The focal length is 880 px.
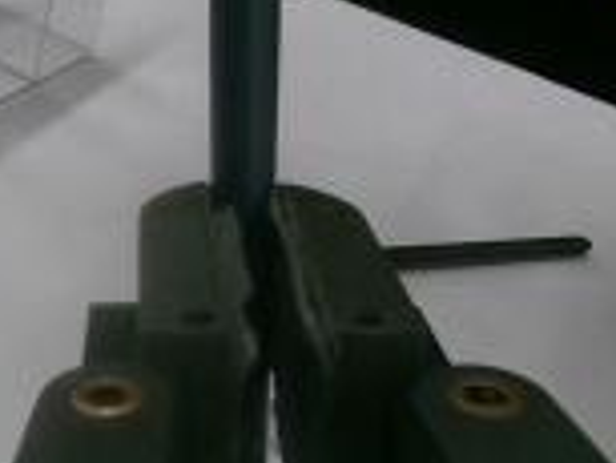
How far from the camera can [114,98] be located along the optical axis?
32.7cm

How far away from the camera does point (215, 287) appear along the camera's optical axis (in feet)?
0.239

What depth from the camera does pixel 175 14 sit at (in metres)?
0.404

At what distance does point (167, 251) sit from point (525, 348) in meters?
0.222

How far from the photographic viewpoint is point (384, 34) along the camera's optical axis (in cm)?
46.2

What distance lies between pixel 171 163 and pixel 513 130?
17.5 cm

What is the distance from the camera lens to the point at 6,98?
29.8 centimetres

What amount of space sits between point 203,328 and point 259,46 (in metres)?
0.037

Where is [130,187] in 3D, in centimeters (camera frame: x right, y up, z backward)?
(-5.9, 1.5, -28.5)

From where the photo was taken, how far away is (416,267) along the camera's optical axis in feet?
0.980

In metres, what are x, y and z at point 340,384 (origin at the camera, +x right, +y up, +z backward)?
(0.002, -0.011, -0.067)

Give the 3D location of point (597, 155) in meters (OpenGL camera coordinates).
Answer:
(0.126, 0.035, -0.415)

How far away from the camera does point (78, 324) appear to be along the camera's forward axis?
0.227m

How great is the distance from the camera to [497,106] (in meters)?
0.426

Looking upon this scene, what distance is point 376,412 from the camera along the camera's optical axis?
0.225 ft

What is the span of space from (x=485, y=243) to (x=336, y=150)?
7.0 centimetres
